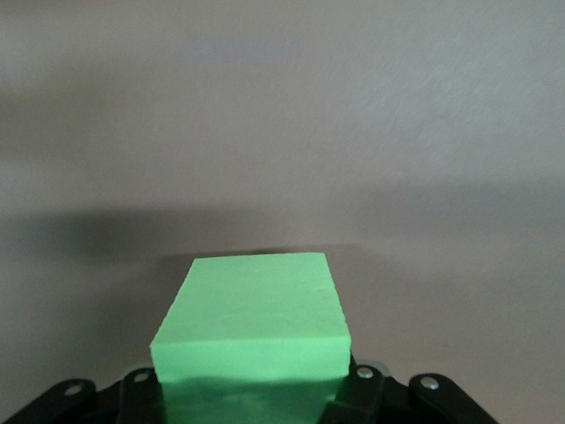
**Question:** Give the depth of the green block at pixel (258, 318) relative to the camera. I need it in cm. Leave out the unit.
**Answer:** 11.3

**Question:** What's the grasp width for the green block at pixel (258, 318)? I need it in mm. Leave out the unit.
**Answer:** 60

